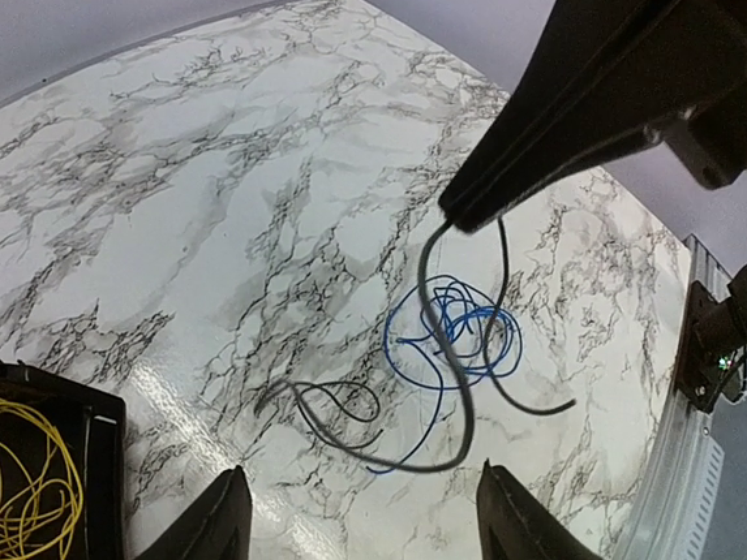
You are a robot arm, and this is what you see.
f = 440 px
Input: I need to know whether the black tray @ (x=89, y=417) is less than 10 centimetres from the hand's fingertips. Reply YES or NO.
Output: NO.
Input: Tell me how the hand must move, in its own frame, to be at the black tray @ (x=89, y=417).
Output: Left by 14.4 centimetres, down by 6.8 centimetres, forward by 7.9 centimetres.
